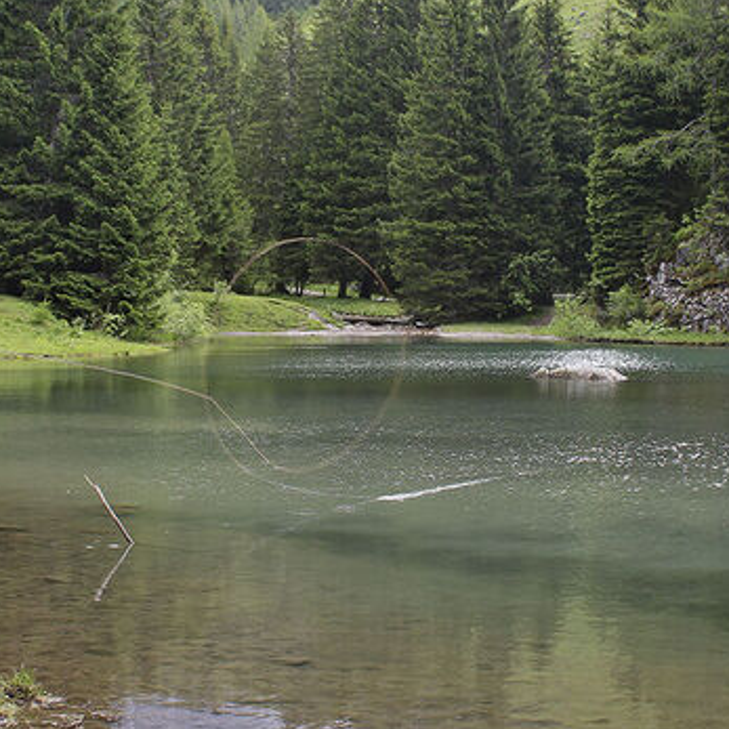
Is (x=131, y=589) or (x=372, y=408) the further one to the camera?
(x=372, y=408)

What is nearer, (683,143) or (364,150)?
(683,143)

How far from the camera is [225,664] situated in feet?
27.9

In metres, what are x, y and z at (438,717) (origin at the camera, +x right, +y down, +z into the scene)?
(0.46, 2.23, 7.50)

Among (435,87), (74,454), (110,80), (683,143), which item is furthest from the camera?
(435,87)

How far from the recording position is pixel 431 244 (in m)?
65.7

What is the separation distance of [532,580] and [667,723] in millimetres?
3955

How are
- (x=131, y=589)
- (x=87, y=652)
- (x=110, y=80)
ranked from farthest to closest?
(x=110, y=80) → (x=131, y=589) → (x=87, y=652)

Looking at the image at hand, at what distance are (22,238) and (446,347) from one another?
1913 cm

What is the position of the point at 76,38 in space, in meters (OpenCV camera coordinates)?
(-12.30, -13.93, 47.67)

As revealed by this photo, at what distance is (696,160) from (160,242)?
26.8 meters

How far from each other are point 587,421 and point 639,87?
39989 millimetres

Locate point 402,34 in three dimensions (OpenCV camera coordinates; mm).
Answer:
(2583, -22373, 77050)

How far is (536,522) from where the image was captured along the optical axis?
47.4 ft

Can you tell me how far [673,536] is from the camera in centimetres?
1366

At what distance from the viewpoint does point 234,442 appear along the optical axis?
21.2 m

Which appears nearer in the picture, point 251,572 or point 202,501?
point 251,572

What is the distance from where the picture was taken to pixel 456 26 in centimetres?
6762

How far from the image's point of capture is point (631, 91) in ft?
199

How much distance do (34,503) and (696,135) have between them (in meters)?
49.4

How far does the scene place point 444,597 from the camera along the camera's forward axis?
10.6m

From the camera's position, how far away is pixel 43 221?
150ft

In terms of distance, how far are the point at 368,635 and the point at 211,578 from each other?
230cm
